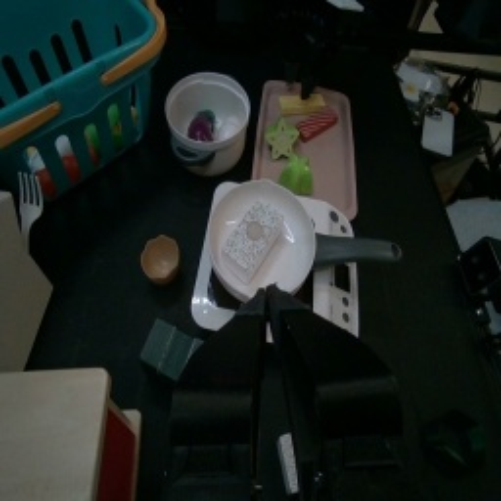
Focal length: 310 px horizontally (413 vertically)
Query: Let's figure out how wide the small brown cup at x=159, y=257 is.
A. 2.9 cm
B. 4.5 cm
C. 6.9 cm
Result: B.
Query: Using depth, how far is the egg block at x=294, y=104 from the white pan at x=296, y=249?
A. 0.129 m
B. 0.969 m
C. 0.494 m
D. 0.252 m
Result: D.
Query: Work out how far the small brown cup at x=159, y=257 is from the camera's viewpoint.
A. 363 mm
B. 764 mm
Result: A.
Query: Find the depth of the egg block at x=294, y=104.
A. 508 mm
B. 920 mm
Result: A.
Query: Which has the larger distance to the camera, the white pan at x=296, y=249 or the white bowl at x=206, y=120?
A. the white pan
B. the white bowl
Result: B.
